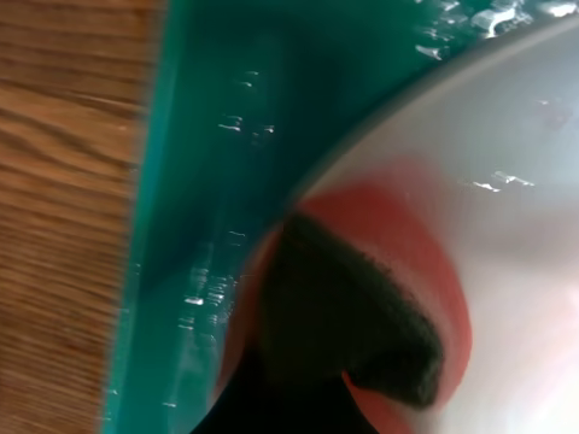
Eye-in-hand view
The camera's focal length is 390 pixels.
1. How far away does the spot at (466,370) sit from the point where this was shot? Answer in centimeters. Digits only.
9.8
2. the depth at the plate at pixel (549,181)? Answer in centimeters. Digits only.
8.1
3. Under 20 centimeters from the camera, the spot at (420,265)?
Yep.
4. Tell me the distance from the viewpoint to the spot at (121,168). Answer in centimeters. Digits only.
10.1
